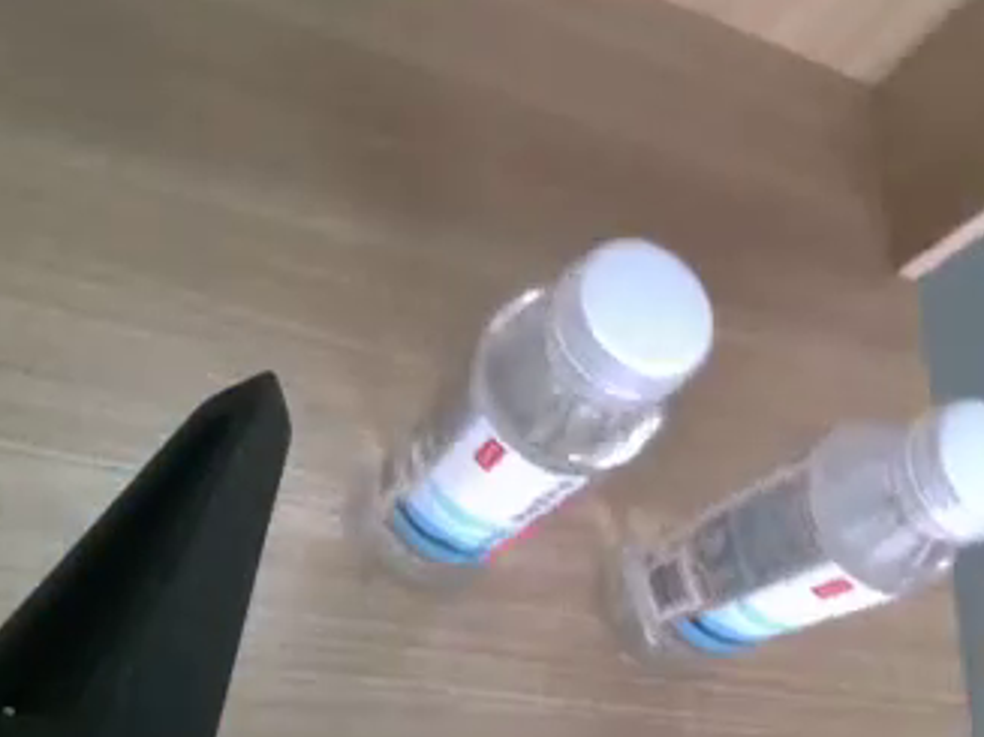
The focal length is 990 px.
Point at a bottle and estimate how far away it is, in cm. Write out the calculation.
Location: (838, 539)
Edges: (798, 462), (850, 613)
Apparent span = √((850 − 798)² + (613 − 462)²) = 160 px
Physical span ≈ 5.4 cm
Depth = focal length × physical span ÷ apparent span = 990 × 5.4 ÷ 160 = 33.4 cm
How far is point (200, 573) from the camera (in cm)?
9.4
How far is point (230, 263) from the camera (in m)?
0.420
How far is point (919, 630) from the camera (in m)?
0.534
